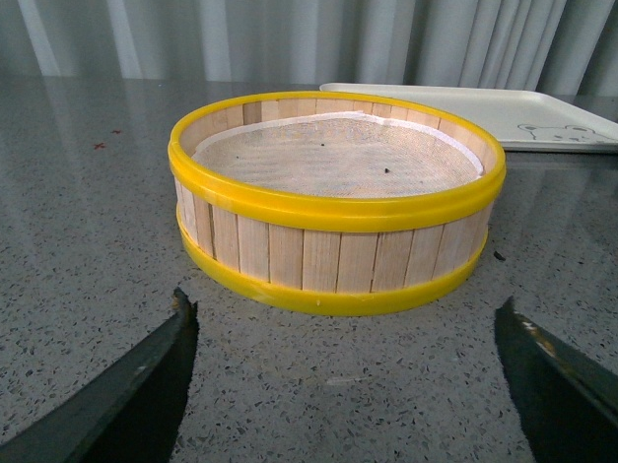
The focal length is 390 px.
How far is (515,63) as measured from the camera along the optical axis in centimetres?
71.2

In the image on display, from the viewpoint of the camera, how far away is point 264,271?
0.20 metres

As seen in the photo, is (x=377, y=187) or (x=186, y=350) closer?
(x=186, y=350)

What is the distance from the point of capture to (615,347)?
0.653ft

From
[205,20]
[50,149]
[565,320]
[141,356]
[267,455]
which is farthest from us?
[205,20]

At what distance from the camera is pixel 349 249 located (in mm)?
189

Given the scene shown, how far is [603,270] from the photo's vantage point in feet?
0.84

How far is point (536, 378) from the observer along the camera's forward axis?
0.274ft

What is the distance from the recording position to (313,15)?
66.4 cm

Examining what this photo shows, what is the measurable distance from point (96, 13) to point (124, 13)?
0.213 ft

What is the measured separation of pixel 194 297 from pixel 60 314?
6.7 centimetres

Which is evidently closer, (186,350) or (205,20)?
(186,350)

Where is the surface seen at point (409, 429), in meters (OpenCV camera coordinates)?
(0.040, 0.079, 0.154)

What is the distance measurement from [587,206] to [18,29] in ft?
2.87

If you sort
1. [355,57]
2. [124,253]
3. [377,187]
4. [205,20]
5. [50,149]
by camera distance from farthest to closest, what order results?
[355,57] → [205,20] → [50,149] → [377,187] → [124,253]

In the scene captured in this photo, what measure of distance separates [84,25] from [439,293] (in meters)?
0.76

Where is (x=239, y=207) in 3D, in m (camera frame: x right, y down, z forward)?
(-0.034, -0.012, 0.190)

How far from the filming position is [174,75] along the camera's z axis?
724 mm

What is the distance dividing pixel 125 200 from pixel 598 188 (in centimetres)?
42.6

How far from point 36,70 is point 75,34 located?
0.318 ft

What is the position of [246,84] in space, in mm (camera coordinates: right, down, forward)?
(-113, -268, 717)

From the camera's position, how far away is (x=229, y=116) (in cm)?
32.4

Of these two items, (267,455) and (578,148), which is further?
(578,148)
